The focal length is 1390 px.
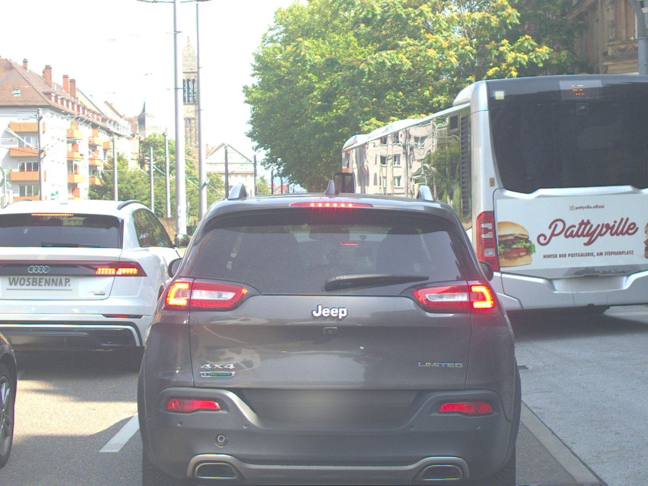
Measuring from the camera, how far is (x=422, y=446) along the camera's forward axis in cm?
608

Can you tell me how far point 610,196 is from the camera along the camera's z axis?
1556 centimetres

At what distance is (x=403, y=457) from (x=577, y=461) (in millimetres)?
3060

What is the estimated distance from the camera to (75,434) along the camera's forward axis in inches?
380

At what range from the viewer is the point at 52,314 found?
1240 centimetres

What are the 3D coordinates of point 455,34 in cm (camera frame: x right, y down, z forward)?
(607, -957, 6413)

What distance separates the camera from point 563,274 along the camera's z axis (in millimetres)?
15553

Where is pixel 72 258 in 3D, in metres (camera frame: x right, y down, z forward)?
(-2.27, 0.14, 12.55)

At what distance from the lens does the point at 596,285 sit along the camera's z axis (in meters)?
15.6

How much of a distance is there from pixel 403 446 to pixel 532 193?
9.72 metres

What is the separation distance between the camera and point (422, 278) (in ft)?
20.5

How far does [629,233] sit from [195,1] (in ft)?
103

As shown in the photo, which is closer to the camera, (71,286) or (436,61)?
(71,286)

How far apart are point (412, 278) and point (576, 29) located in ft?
210

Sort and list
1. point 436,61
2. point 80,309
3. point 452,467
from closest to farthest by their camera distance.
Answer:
1. point 452,467
2. point 80,309
3. point 436,61

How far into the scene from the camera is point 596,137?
51.0 feet

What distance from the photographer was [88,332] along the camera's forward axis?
12.2m

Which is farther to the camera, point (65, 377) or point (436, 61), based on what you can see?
point (436, 61)

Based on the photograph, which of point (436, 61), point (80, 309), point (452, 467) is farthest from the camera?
point (436, 61)

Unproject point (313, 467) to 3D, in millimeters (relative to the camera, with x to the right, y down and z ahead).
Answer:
(-46, 978, 6088)

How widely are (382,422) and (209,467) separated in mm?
786

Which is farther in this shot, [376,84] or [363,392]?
[376,84]

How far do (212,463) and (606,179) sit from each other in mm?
10321
